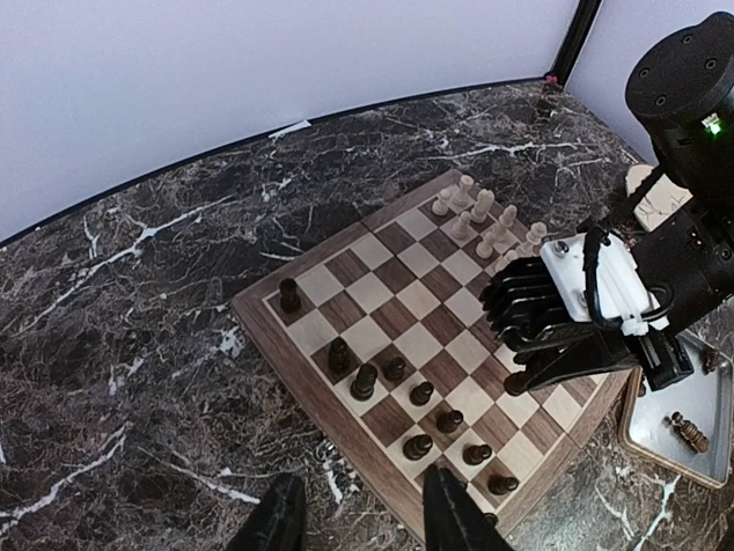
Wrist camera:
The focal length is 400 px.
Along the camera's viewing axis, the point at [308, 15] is 0.392 m out.
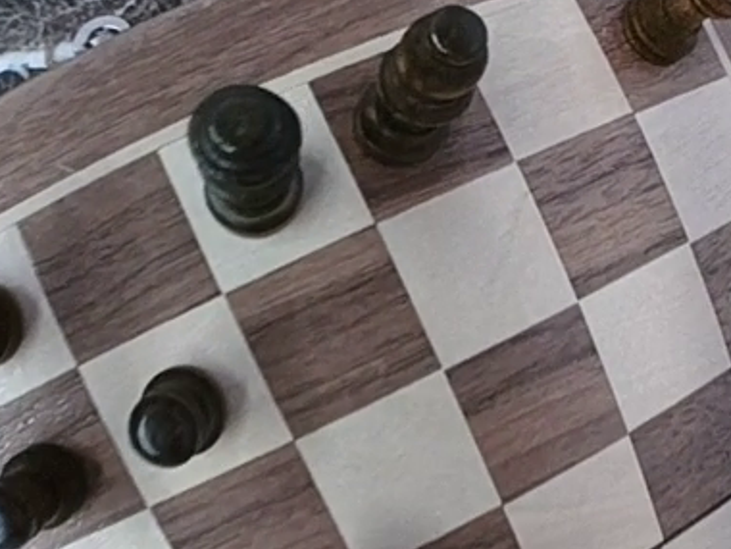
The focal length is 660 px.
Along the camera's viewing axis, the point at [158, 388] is 0.106 m out.
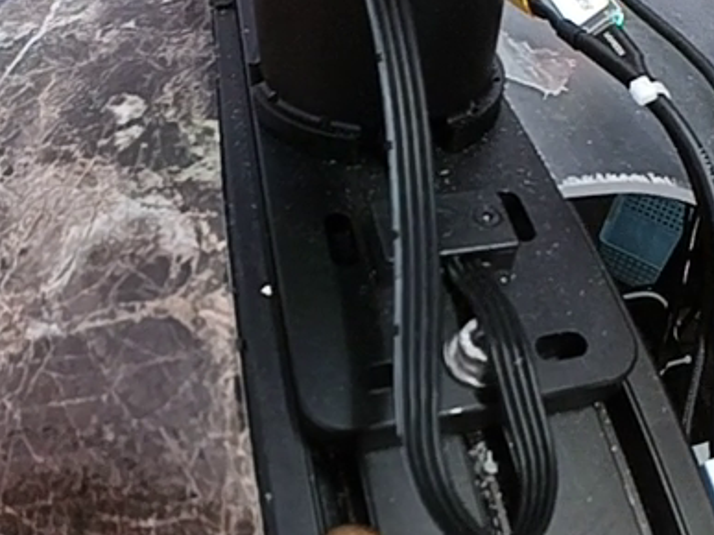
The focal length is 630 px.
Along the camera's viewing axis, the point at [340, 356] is 0.120 m out.
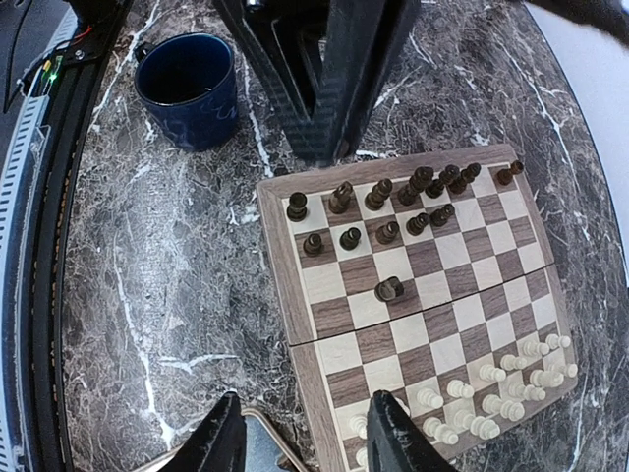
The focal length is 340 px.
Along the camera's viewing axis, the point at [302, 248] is 0.278 m out.
